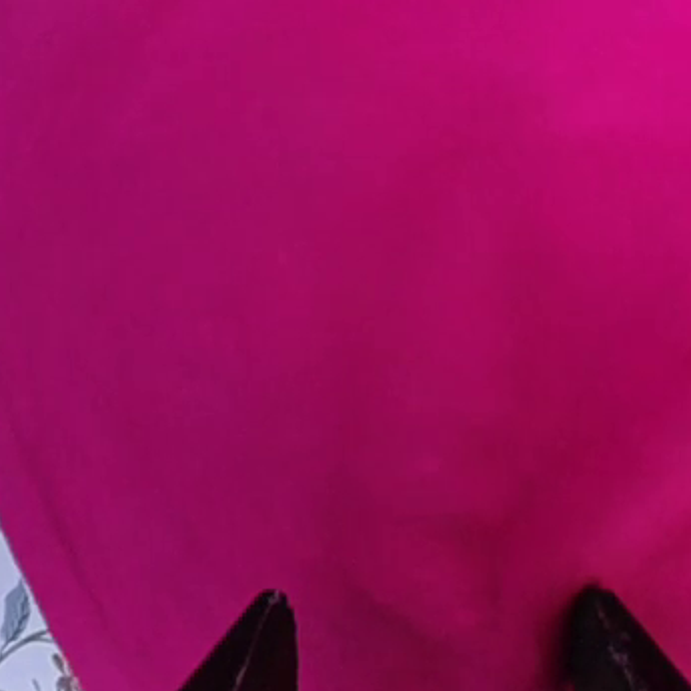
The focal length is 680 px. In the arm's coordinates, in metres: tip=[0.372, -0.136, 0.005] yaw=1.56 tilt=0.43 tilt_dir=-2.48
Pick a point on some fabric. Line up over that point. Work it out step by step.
Fabric: at (453, 215)
Going straight down, the gripper lands at: (441, 608)
Offset right in the picture: about 0.001 m
Offset up in the picture: about 0.059 m
Picture right, in the arm's axes = (cos(yaw), sin(yaw)) = (cos(1.56), sin(1.56)) = (0.011, 1.000)
Picture up, in the arm's axes = (-sin(yaw), cos(yaw)) = (-1.000, 0.011)
Move = offset right * picture right + offset up * picture up = 0.001 * (0.011, 1.000) + 0.059 * (-1.000, 0.011) = (-0.059, 0.002) m
Target = tip + move = (0.372, -0.136) + (-0.059, 0.002) = (0.313, -0.134) m
Distance to move = sqrt((-0.059)^2 + 0.002^2) = 0.059 m
Lined up already (within 0.02 m)? 0.059 >= 0.02, so no
